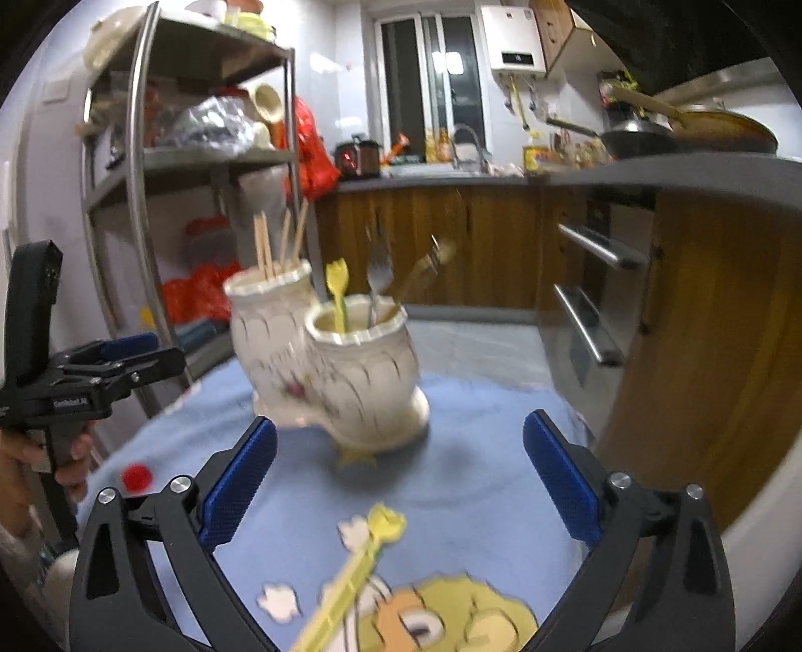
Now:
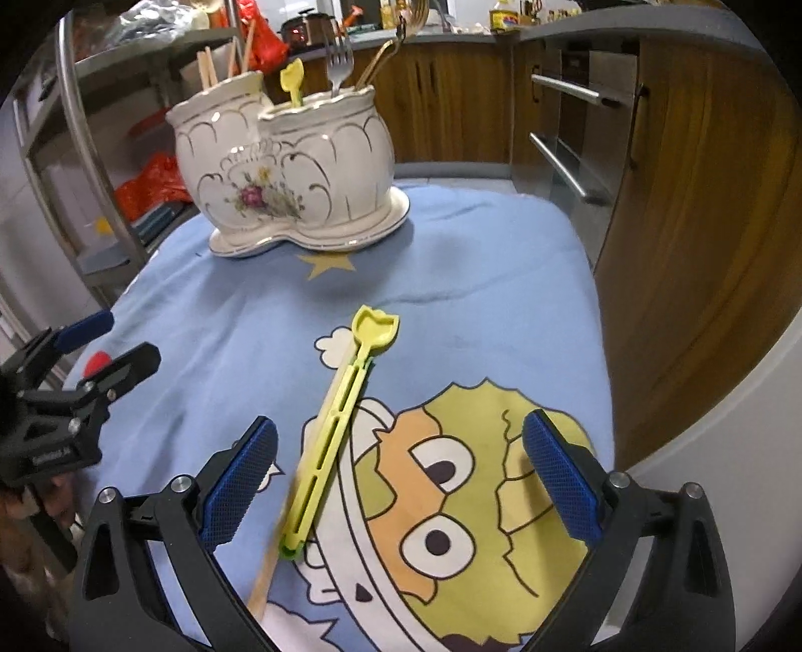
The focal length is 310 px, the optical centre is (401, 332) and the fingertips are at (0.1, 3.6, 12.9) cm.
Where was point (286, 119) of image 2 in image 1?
[330, 344]
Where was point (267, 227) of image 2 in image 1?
[305, 410]
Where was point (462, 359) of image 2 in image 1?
[451, 557]
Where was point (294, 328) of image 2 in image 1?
[322, 510]
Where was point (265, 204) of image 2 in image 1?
[306, 398]
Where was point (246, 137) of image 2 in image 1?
[294, 338]
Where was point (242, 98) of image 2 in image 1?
[293, 296]
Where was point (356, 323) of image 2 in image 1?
[371, 518]
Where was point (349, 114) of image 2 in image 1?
[384, 347]
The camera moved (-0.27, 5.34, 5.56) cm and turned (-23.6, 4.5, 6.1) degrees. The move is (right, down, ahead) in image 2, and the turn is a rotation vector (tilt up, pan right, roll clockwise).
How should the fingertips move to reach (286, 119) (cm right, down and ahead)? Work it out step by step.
Match in image 1: (330, 344)
Lens distortion: too large to triangulate
Depth by eye: about 13.9 cm
Right of the camera: about -6.7 cm
Down from the camera: about -12.3 cm
Offset = (right, down, depth) - fingertips = (-6.7, -12.3, 13.9) - (0.1, 3.6, 12.9) = (-6.8, -15.9, 1.0) cm
Between the fingers? no
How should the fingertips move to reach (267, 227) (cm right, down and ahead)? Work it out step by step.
Match in image 1: (305, 410)
Lens distortion: too large to triangulate
Depth by eye: about 21.8 cm
Right of the camera: about -10.6 cm
Down from the camera: about -8.2 cm
Offset = (right, down, depth) - fingertips = (-10.6, -8.2, 21.8) - (0.1, 3.6, 12.9) = (-10.7, -11.8, 8.9) cm
Between the fingers? no
